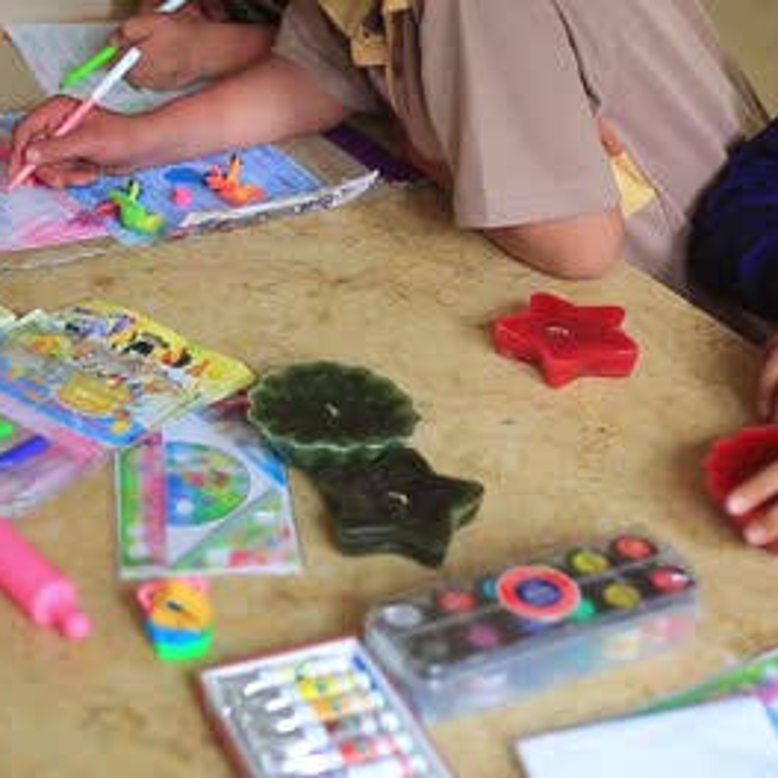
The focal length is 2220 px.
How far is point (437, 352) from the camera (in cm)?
169.1
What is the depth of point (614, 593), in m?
1.398
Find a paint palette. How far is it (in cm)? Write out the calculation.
Pixel: (534, 623)
Edge pixels: (381, 661), (696, 582)
Apparent size = √((696 − 381)² + (661 − 582)²) = 325 px
Physical size ≈ 20.2 cm
Distance = focal length × physical size / apparent size = 2220 × 20.2 / 325 = 138.0 cm
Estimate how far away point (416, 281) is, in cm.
179.2
